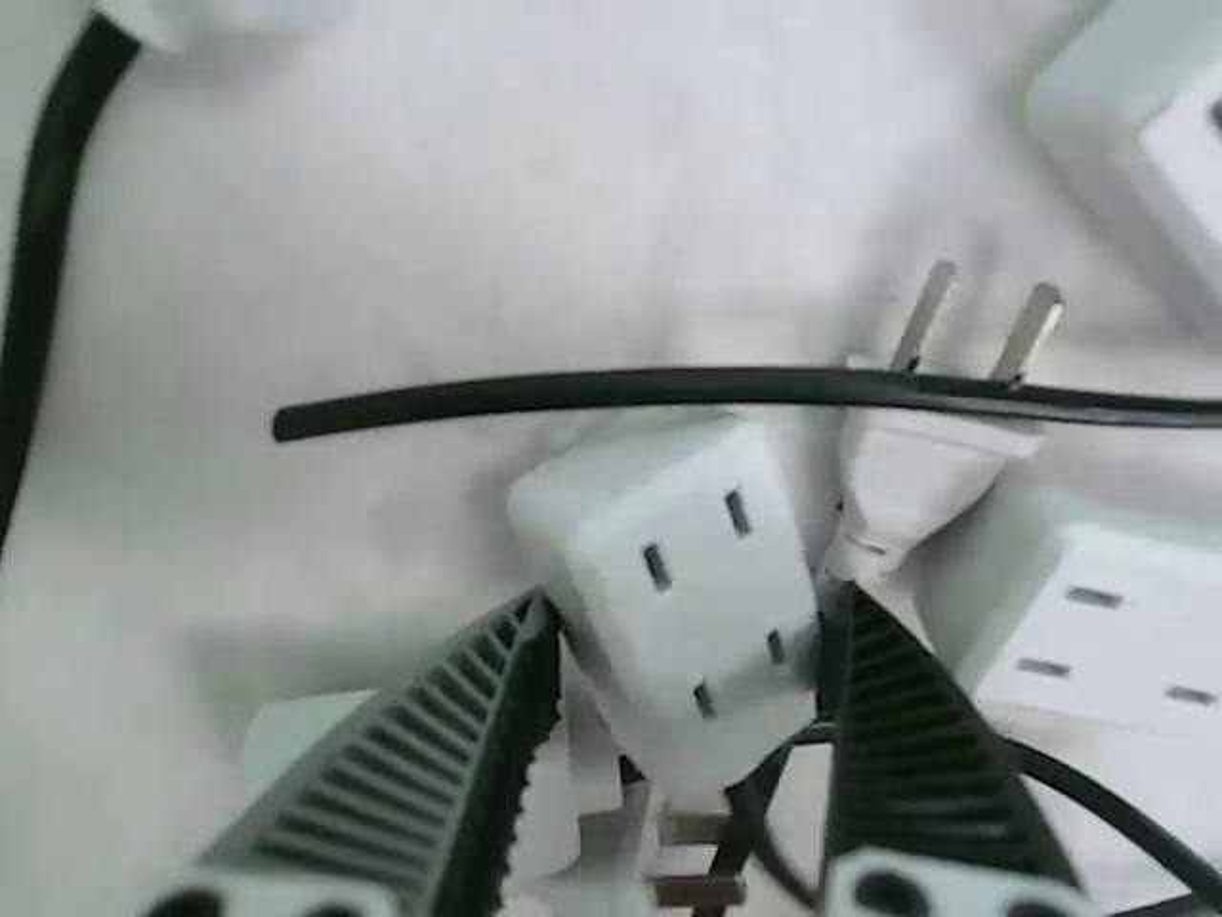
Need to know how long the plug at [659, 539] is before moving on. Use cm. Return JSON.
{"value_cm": 5.2}

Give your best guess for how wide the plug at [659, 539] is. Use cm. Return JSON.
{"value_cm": 3.4}

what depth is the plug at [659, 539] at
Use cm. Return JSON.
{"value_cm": 10.7}

